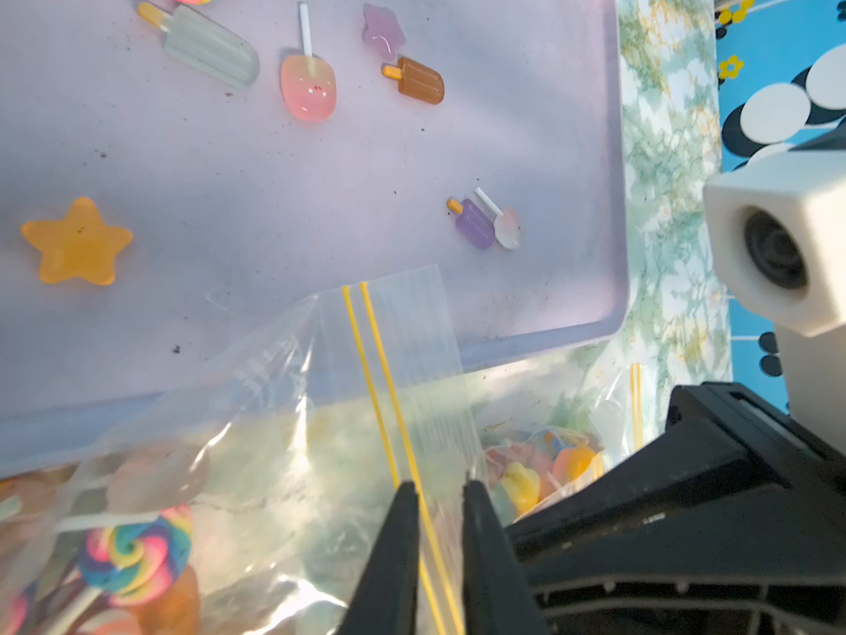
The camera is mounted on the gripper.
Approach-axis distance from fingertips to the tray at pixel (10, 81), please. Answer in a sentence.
The axial distance from the jaws to the tray at pixel (10, 81) is 56 mm.

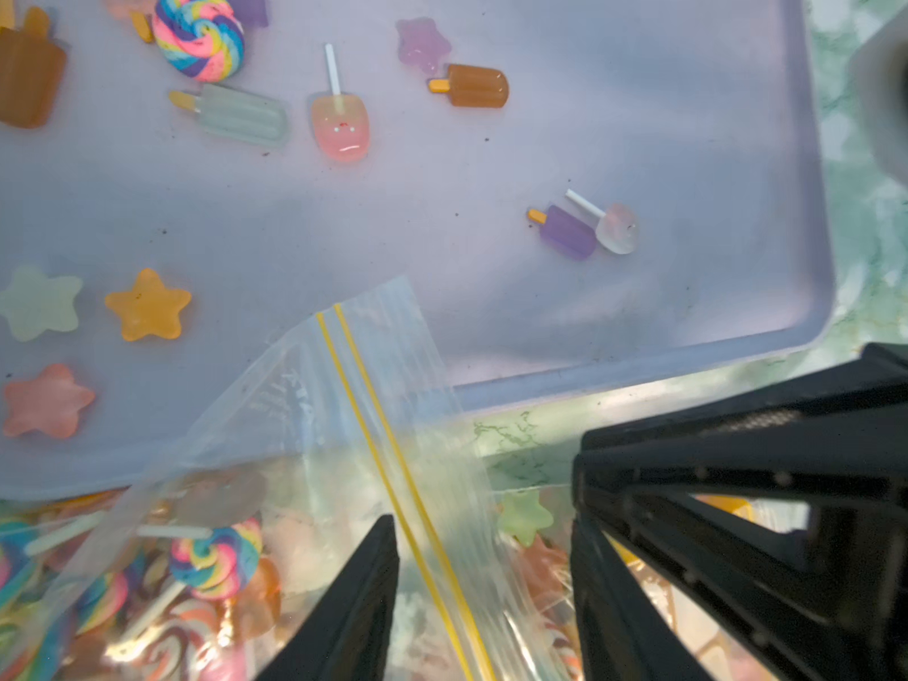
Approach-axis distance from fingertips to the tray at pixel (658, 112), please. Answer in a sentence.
The axial distance from the jaws to the tray at pixel (658, 112) is 158 mm.

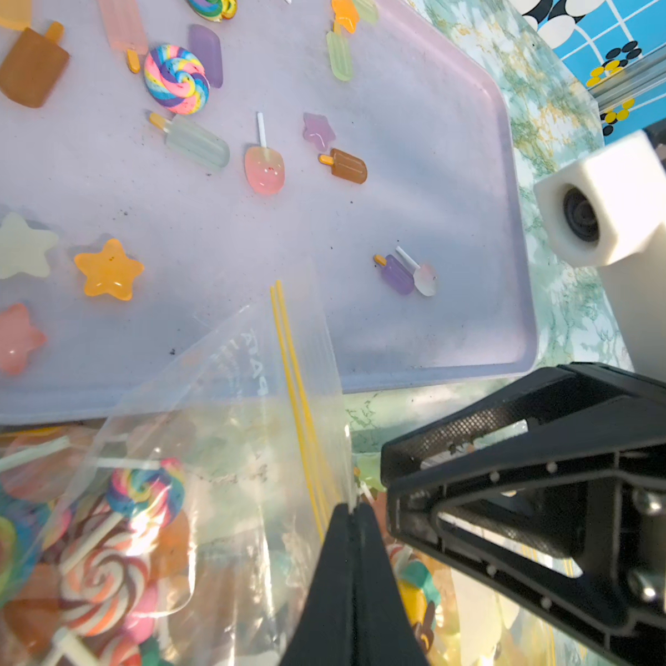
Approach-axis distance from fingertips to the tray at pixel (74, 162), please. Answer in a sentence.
The axial distance from the jaws to the tray at pixel (74, 162) is 94 mm.

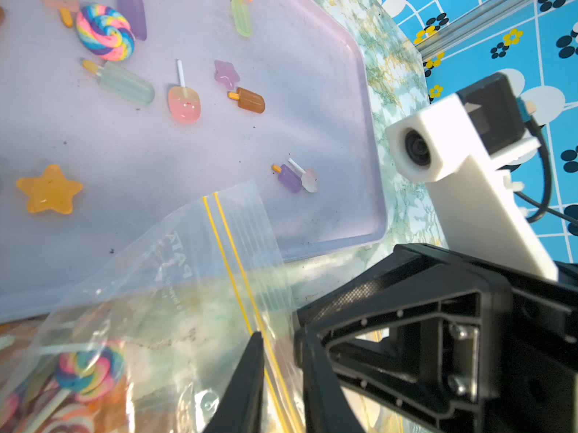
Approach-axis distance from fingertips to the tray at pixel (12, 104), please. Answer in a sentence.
The axial distance from the jaws to the tray at pixel (12, 104) is 60 mm.

